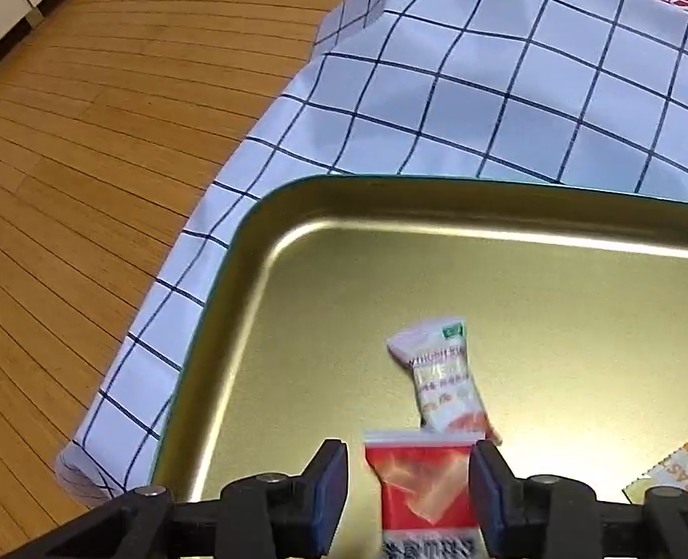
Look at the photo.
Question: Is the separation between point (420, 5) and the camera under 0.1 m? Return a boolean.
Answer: False

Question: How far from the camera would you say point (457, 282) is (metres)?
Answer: That's 0.27 m.

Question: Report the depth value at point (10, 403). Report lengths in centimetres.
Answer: 69 cm from the camera.

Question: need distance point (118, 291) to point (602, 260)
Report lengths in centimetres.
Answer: roughly 66 cm

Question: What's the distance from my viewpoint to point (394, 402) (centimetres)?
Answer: Approximately 24 cm.

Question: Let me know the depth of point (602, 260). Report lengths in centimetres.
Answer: I'd say 25 cm.

